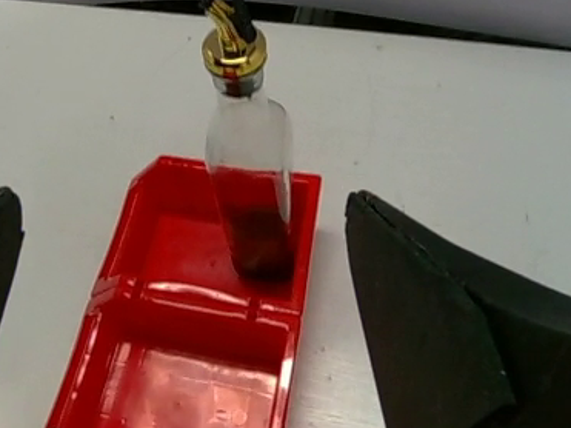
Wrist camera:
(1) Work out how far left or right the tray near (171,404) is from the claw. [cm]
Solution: 2.3 centimetres to the left.
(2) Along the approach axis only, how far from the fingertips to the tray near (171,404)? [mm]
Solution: Estimated 54 millimetres.
